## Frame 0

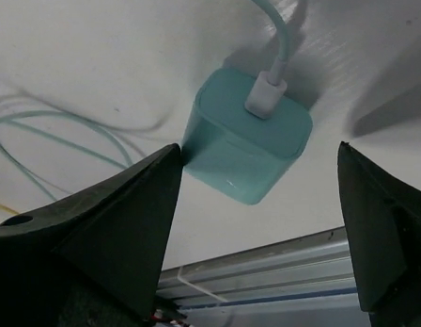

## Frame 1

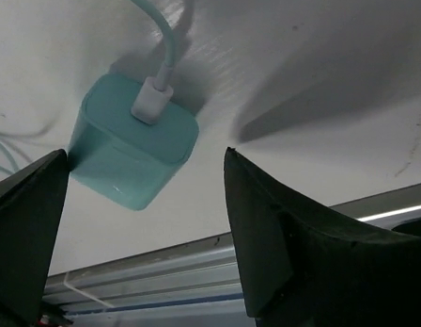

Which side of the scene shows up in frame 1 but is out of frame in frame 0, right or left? right
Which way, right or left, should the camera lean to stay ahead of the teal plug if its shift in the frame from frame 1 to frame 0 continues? right
